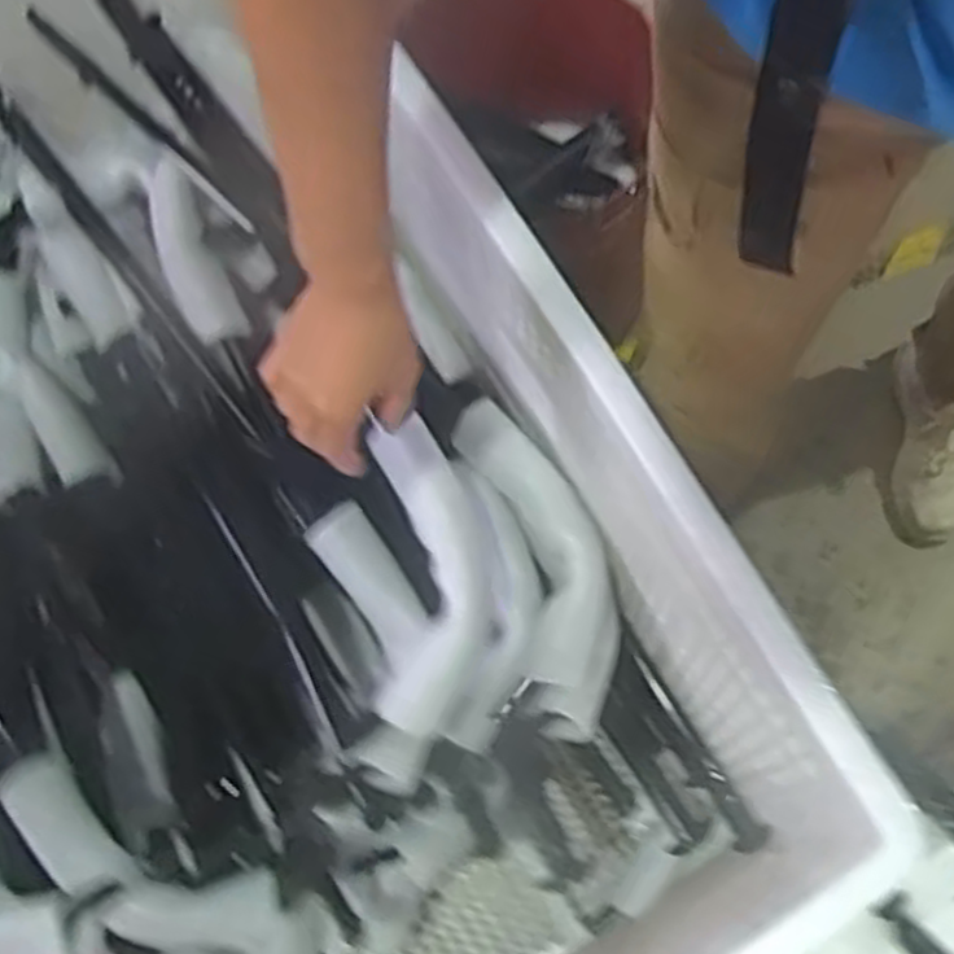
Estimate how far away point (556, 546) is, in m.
0.843
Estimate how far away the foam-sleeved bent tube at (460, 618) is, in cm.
82.2
